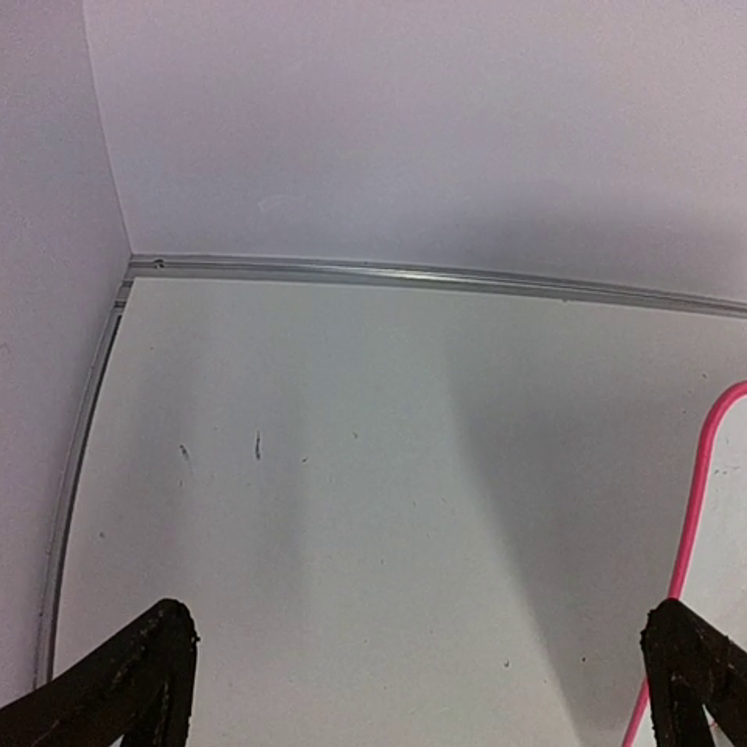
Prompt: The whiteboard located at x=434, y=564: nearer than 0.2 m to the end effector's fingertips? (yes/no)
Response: No.

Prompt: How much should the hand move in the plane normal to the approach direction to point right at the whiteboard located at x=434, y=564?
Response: 0.007 m to the right, 0.220 m down.

